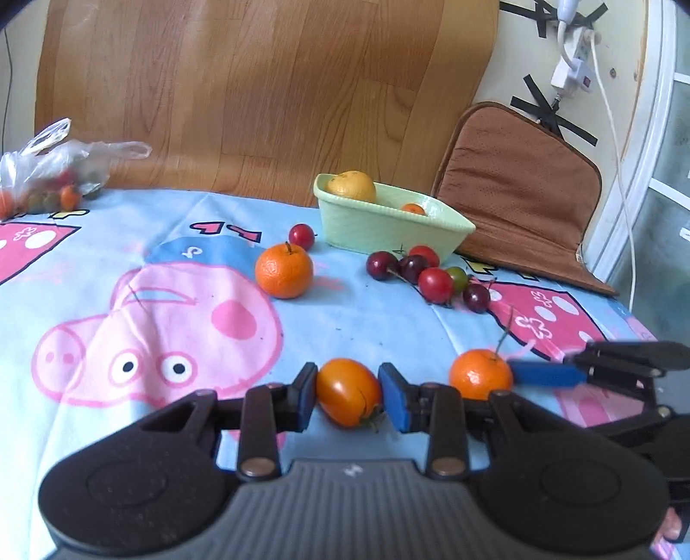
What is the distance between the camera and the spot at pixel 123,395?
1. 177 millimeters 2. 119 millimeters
2. 119 millimeters
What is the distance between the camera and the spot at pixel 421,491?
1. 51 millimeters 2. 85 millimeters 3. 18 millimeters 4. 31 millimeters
1. 51 millimeters
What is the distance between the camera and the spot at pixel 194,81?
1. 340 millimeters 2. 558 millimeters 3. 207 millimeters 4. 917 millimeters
1. 340 millimeters
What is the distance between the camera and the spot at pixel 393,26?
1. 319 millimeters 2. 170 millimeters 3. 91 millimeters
1. 319 millimeters
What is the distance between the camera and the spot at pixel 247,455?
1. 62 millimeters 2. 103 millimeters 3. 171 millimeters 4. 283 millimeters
1. 62 millimeters
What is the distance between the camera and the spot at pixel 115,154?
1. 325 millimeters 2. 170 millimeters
1. 325 millimeters
